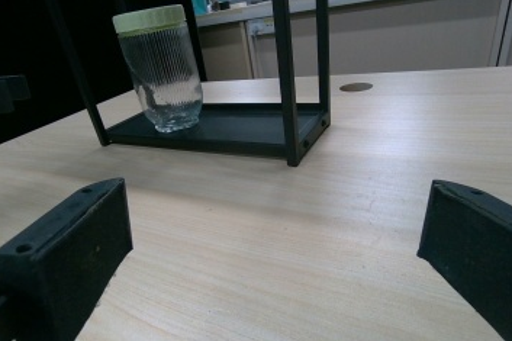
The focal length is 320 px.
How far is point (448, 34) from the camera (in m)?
1.387
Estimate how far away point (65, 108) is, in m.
1.084
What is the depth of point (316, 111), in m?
0.368
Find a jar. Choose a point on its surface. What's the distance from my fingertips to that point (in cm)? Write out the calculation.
Where the fingertips would meet: at (271, 186), depth ≈ 11.2 cm
Jar: at (160, 66), depth ≈ 34.6 cm
Ahead = object depth - fingertip depth = 34.6 - 11.2 = 23.4 cm
Right of the fingertips ≈ -10.3 cm
Down from the fingertips ≈ -11.9 cm
Distance = √(ahead² + right² + down²) = √(23.4² + (-10.3)² + (-11.9)²) = 28.2 cm
